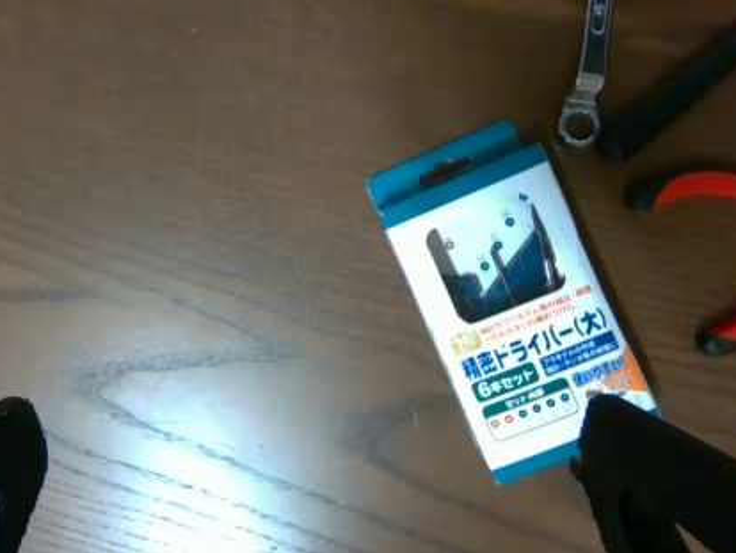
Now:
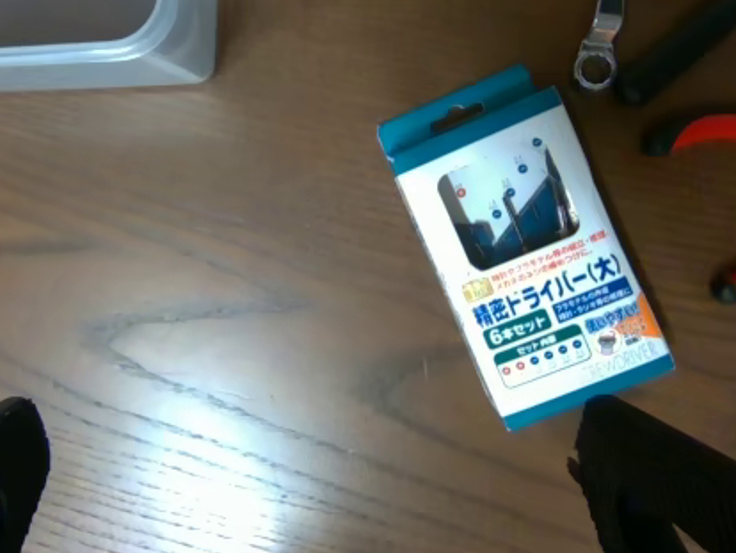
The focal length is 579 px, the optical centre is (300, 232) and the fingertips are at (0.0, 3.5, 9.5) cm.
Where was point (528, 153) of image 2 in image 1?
[515, 207]
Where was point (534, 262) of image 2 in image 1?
[521, 315]
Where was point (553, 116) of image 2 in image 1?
[539, 172]
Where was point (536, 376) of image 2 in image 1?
[524, 429]
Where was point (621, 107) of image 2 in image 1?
[605, 163]
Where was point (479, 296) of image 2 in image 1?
[467, 348]
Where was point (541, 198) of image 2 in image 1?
[528, 251]
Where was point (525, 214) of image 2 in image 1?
[512, 267]
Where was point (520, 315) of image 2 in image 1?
[507, 368]
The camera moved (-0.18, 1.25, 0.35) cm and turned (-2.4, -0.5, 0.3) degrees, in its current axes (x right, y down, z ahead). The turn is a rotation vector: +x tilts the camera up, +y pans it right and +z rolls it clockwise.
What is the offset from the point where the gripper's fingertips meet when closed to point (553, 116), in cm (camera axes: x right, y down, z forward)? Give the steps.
Same point in image 1: (539, 172)
Lens distortion: small
Corrected for the turn = (539, 172) rotated by (2.4, 0.5, -0.3) degrees = (546, 146)
Disparity in y = 146 - 116 = 30 px
Pixels from centre = 146 - 232 = -86 px
Depth = (focal length * move down - pixels from centre * move ahead) / disparity = (579 * 1.25 - (-86) * 0.35) / 30 = (723.75 - (-30.1)) / 30 = 753.85 / 30 = 25.1 cm
Right of the camera ≈ 11.1 cm
Down from the camera ≈ -5.1 cm
Offset = (right, down, depth) - fingertips = (11.1, -5.1, 25.1) - (0.0, 3.5, 9.5) = (11.1, -8.6, 15.6) cm
If I closed now, would that point be between the fingertips? no
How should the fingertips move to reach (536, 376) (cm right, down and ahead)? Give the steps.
Same point in image 1: (524, 429)
Lens distortion: small
Corrected for the turn = (524, 429) rotated by (2.4, 0.5, -0.3) degrees = (528, 402)
Disparity in y = 402 - 376 = 26 px
Pixels from centre = 402 - 232 = 170 px
Depth = (focal length * move down - pixels from centre * move ahead) / disparity = (579 * 1.25 - 170 * 0.35) / 26 = (723.75 - 59.5) / 26 = 664.25 / 26 = 25.5 cm
Right of the camera = (x - centre x) * depth / focal length = (536 - 300) * 25.5 / 579 = 10.4 cm
Down from the camera = (y - centre y) * depth / focal length = (376 - 232) * 25.5 / 579 = 6.3 cm
Offset = (right, down, depth) - fingertips = (10.4, 6.3, 25.5) - (0.0, 3.5, 9.5) = (10.4, 2.8, 16.0) cm
If I closed now, would that point be between the fingertips? no
